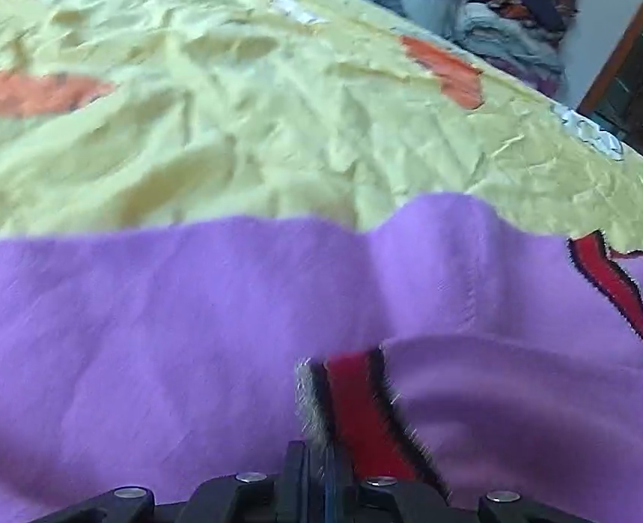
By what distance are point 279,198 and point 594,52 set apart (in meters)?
2.330

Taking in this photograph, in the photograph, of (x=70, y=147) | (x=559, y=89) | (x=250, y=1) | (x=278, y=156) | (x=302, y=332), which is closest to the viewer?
(x=302, y=332)

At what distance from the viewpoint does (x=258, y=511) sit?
0.314 ft

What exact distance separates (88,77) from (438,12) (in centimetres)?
167.7

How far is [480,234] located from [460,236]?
1.1 centimetres

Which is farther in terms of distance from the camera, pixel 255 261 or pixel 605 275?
pixel 605 275

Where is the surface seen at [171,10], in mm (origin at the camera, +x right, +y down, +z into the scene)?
(-110, -188, 373)

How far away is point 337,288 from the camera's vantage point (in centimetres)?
20.4

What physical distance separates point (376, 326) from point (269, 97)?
0.564ft

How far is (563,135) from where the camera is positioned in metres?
0.503

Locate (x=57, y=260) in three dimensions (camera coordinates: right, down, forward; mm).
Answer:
(-89, -2, 173)

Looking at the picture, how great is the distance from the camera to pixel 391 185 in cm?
29.6

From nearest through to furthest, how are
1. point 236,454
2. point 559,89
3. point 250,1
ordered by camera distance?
1. point 236,454
2. point 250,1
3. point 559,89

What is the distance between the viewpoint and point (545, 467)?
173 millimetres

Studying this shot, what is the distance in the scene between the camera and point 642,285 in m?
0.279

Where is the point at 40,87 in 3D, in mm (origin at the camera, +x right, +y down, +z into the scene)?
(-140, -91, 247)

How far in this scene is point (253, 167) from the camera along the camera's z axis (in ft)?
0.833

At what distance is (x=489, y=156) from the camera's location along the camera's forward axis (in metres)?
0.383

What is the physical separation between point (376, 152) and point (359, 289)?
0.131 meters

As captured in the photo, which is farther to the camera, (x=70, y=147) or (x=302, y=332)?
(x=70, y=147)

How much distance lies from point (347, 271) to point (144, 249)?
7.6cm

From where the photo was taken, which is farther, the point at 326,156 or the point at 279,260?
the point at 326,156

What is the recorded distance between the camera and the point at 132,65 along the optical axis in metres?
0.291
